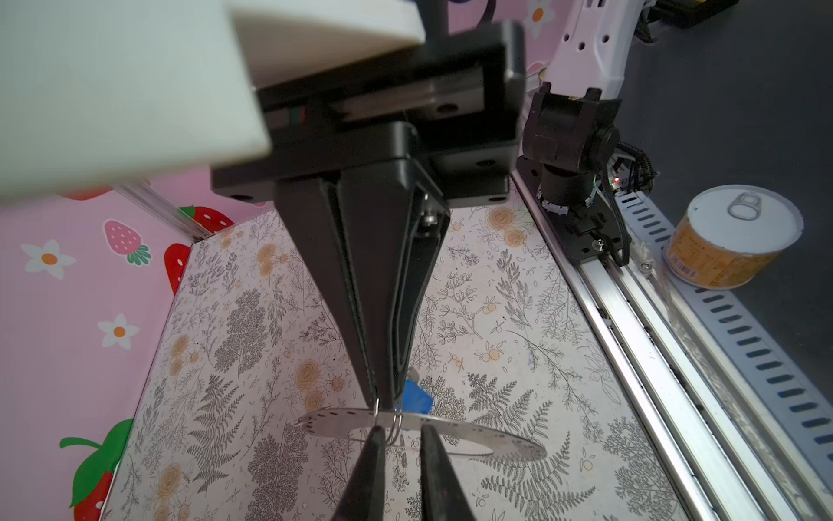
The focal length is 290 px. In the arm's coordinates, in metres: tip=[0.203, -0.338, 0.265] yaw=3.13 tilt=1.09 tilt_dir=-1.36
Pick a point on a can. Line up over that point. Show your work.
Can: pixel (742, 223)
Going straight down, the gripper lands at: (499, 466)
Error right in the image ≈ 0.252 m
Error up in the image ≈ 0.169 m
Image right, in the arm's axes = (cos(yaw), sin(yaw)) = (cos(3.13), sin(3.13)) = (-1.000, 0.012)
Image up, in the arm's axes = (-sin(yaw), cos(yaw)) = (-0.012, -1.000)
Move = error right * image right + error up * image up = 0.252 * (-1.000, 0.012) + 0.169 * (-0.012, -1.000) = (-0.254, -0.166) m
Goal = tip + move = (0.203, -0.338) + (-0.254, -0.166) = (-0.051, -0.504) m
Length of the move = sqrt((-0.254)^2 + (-0.166)^2) = 0.303 m
Lined up before the move (within 0.02 m)? 0.303 >= 0.02, so no
